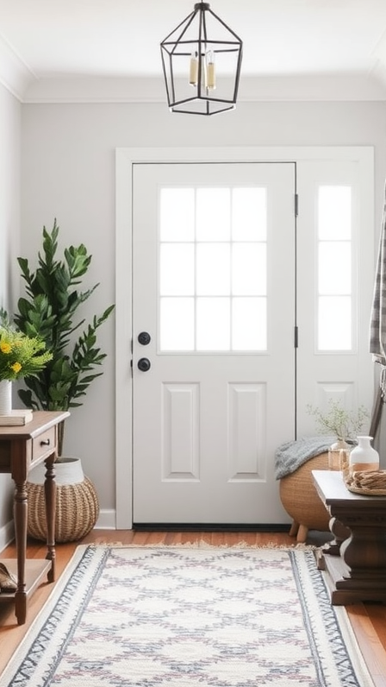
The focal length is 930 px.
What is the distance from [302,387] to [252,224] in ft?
3.21

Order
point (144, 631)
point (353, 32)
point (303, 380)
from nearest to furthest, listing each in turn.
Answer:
point (144, 631) → point (353, 32) → point (303, 380)

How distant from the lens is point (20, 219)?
5410 millimetres

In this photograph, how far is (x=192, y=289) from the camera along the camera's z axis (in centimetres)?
537

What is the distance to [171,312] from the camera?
5385 mm

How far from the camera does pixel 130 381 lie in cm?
537

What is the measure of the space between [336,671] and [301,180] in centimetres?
302

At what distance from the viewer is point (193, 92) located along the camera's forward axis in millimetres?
5320

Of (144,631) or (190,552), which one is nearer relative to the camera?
(144,631)

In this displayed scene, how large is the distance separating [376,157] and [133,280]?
1548 millimetres

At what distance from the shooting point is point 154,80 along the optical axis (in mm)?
5282

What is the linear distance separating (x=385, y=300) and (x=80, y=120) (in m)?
2.27

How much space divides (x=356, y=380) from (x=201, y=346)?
2.98 ft

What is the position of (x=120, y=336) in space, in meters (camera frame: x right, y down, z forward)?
(-0.42, -0.04, 5.36)

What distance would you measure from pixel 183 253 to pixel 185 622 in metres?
2.36

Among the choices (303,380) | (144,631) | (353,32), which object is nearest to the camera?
(144,631)

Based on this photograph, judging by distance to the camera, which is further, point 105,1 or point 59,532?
point 59,532

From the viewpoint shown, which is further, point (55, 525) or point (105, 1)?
point (55, 525)

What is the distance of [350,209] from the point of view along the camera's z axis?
5.36 meters

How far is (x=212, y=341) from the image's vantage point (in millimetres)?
5369

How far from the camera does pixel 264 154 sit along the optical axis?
534cm

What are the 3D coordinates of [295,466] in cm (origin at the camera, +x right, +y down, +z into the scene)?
(54, 65, 492)

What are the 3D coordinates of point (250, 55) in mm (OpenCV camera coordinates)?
(294, -1476, 4835)
